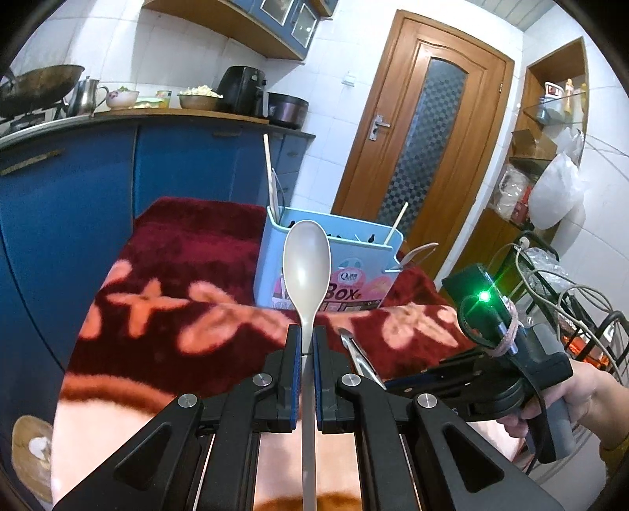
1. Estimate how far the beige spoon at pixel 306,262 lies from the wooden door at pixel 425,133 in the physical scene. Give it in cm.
Approximately 154.6cm.
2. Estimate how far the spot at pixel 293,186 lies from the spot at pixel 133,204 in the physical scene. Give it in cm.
Approximately 120.2cm.
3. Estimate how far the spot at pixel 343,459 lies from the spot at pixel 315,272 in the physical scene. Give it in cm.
Approximately 15.7cm.
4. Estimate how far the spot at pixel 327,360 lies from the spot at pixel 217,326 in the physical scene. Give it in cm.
Approximately 17.8cm.
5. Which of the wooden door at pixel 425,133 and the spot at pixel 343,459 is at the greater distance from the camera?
Probably the wooden door at pixel 425,133.
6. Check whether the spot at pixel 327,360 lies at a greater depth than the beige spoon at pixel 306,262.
nope
